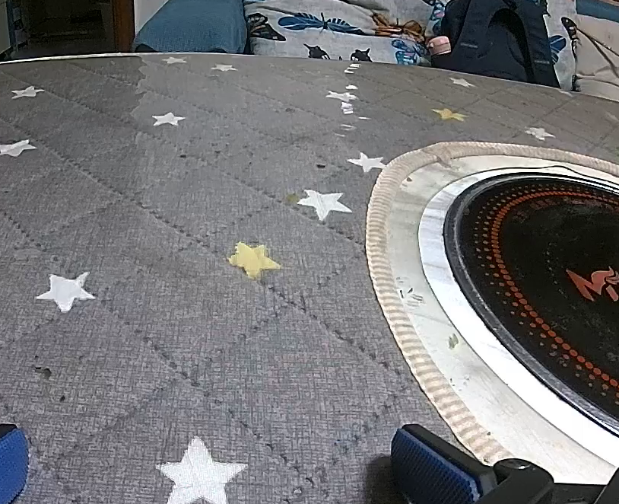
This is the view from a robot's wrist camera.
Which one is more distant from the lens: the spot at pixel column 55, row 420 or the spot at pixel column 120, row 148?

The farther one is the spot at pixel column 120, row 148.

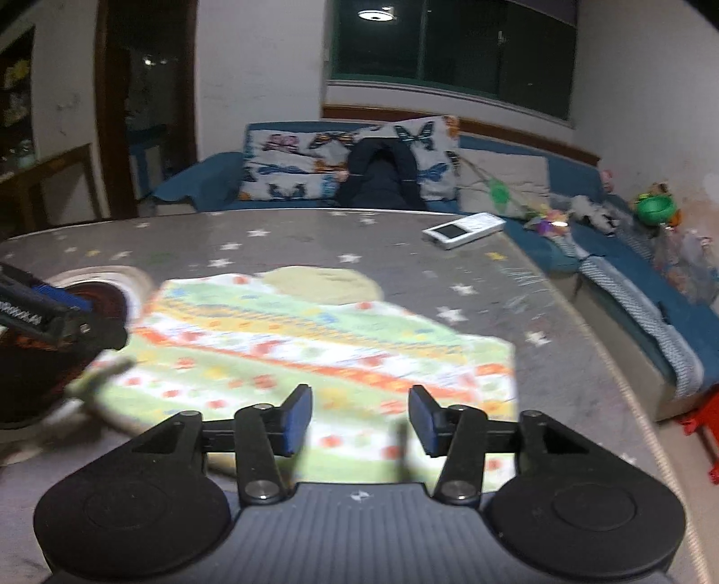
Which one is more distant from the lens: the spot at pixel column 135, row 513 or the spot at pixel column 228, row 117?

The farther one is the spot at pixel column 228, row 117.

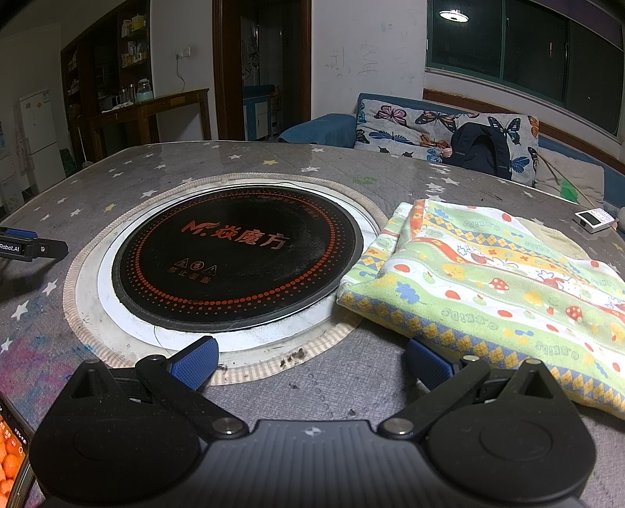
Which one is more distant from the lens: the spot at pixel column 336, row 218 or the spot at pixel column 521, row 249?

The farther one is the spot at pixel column 336, row 218.

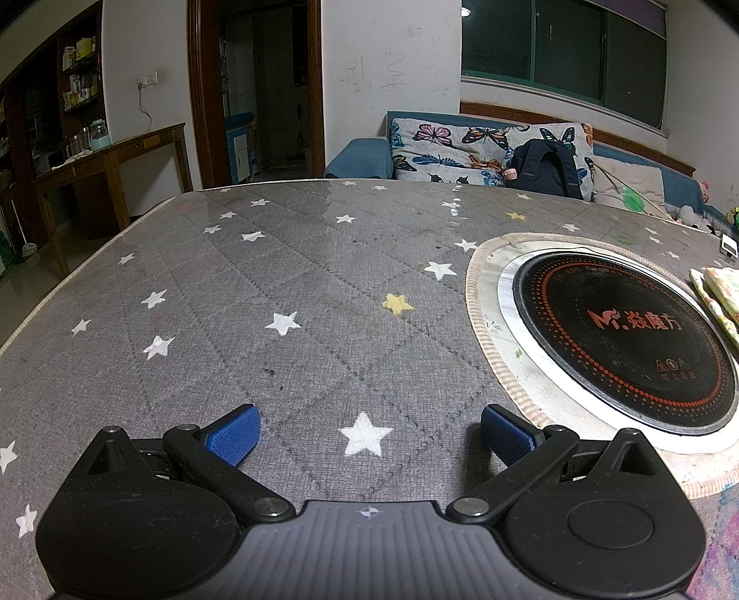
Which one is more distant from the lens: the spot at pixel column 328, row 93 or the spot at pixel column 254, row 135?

The farther one is the spot at pixel column 254, row 135.

